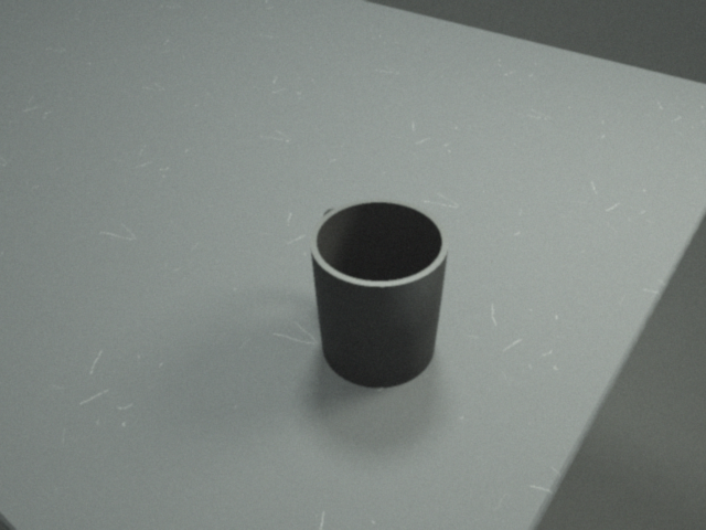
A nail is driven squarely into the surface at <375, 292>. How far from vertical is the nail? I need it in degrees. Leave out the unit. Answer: 89
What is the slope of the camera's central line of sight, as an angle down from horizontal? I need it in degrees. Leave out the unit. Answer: 41
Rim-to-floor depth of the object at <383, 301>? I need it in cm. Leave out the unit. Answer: 9
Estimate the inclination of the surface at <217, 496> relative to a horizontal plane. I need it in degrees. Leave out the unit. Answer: 0
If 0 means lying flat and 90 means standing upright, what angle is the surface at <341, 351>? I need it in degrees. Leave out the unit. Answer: 88
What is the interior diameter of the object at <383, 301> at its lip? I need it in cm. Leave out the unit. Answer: 8
